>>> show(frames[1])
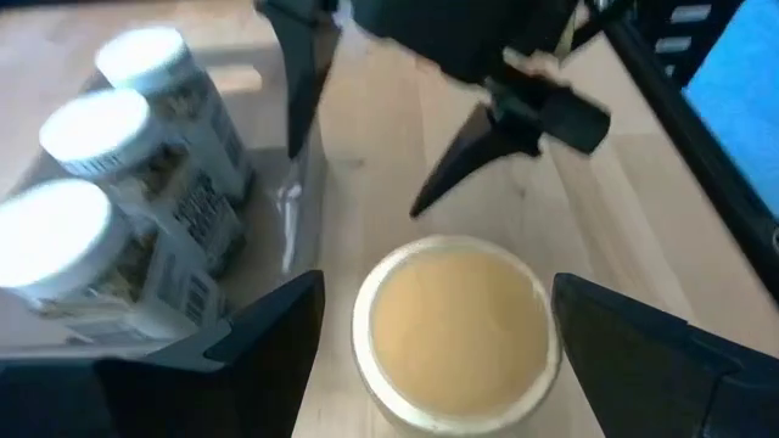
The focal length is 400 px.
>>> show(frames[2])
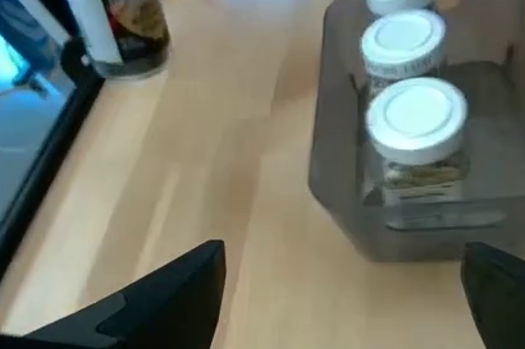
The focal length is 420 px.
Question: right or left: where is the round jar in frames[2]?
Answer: right

